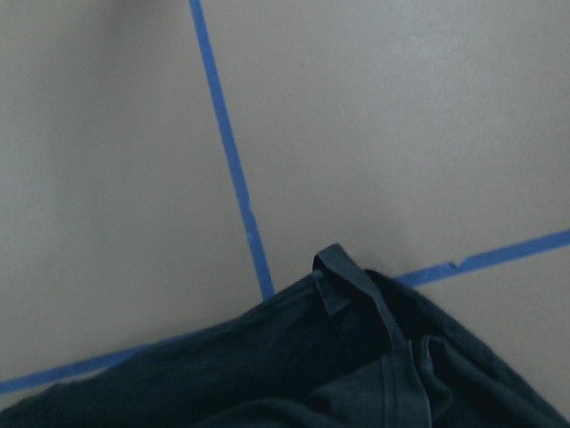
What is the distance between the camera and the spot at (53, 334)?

35.0 centimeters.

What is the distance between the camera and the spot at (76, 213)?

37.1 centimeters.

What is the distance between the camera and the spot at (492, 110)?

31.3 centimeters.

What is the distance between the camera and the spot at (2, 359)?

35.5 centimeters.

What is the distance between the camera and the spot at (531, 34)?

31.9 centimeters.

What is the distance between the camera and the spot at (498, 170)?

30.3 centimeters.

